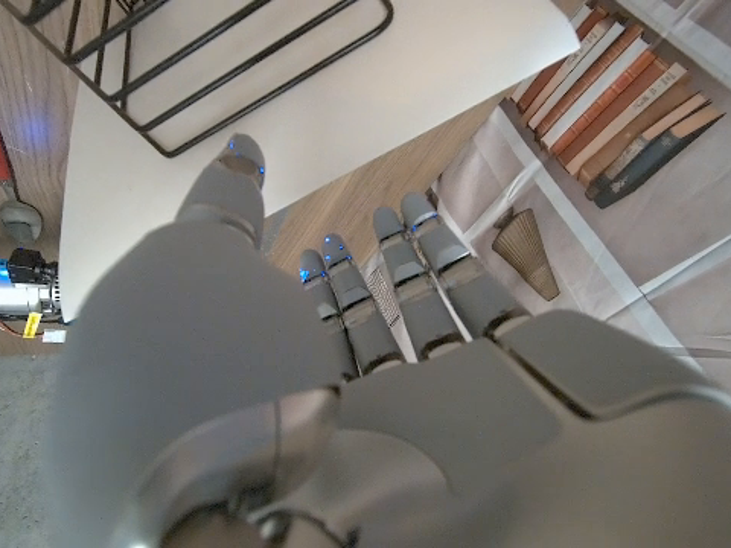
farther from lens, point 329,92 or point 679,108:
point 679,108
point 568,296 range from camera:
0.463 m
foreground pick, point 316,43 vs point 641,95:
point 316,43
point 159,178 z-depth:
0.187 m
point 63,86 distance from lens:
0.321 m
